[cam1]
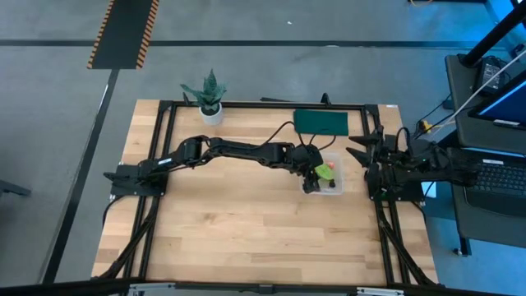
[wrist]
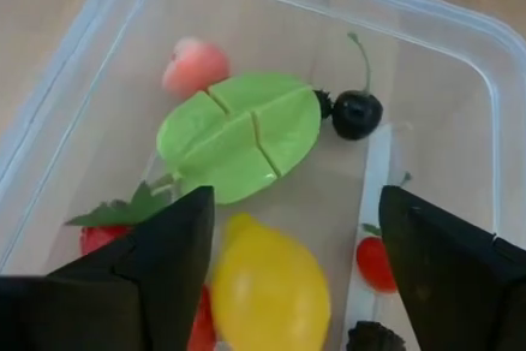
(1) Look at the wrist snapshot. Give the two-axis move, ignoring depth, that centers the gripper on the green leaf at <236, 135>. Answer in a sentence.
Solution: It needs 2.1 centimeters left and 0.6 centimeters up.
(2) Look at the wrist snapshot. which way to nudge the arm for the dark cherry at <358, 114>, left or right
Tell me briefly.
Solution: Right!
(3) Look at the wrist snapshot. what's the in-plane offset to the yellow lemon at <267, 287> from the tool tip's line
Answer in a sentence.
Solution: You'd go 0.9 centimeters left and 3.9 centimeters down.
